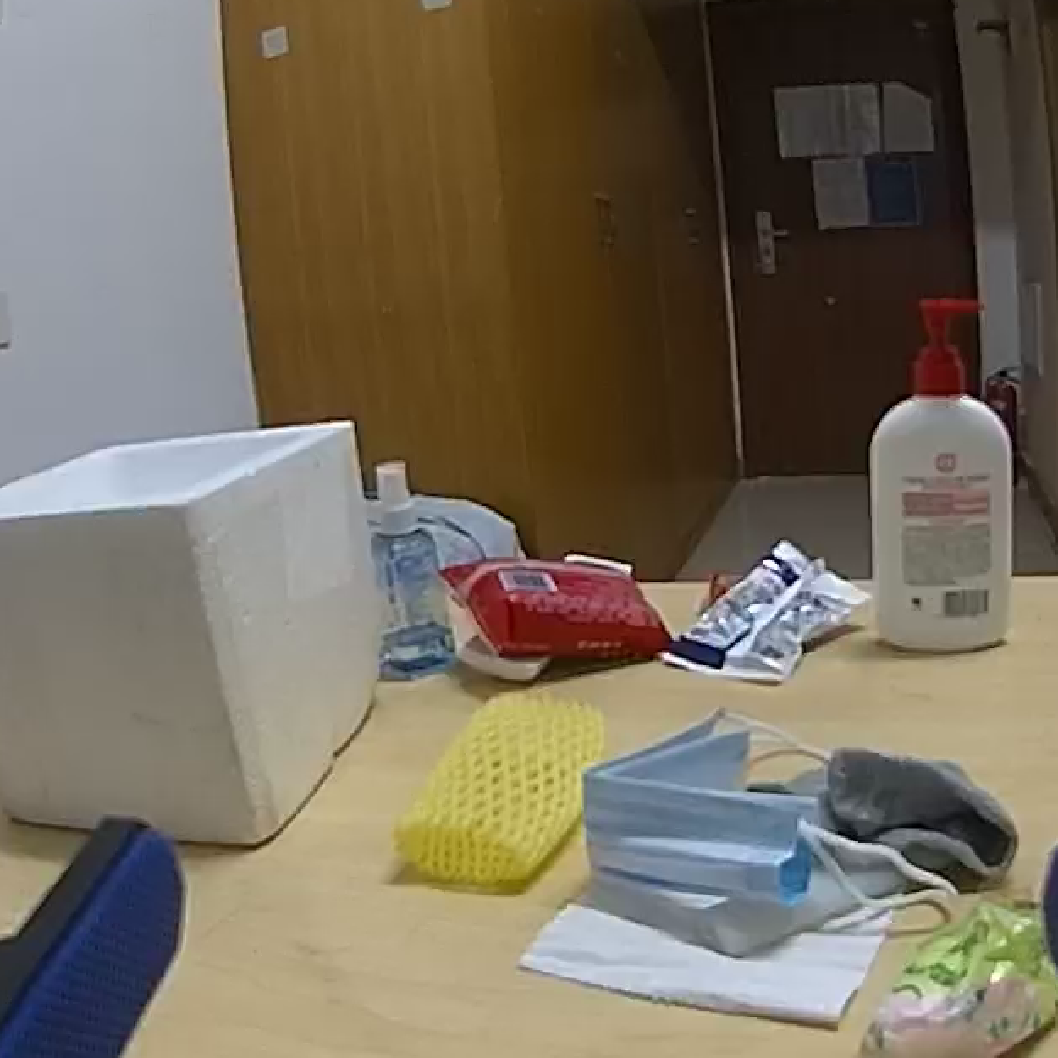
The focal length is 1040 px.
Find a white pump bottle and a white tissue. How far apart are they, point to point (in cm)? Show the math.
White pump bottle: pixel (940, 506), depth ≈ 55.6 cm
White tissue: pixel (694, 964), depth ≈ 33.1 cm
Gap in the image plane ≈ 22.2 cm
Depth gap = 55.6 - 33.1 = 22.5 cm
Total distance = sqrt(gap in the image plane^2 + depth gap^2) = sqrt(22.2^2 + 22.5^2) = 31.6 cm
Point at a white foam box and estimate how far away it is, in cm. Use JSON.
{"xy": [178, 625], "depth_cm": 40.5}
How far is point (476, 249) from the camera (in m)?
1.87
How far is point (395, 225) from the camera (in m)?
1.90
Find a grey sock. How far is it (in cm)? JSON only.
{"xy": [923, 811], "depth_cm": 37.1}
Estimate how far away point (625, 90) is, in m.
2.71
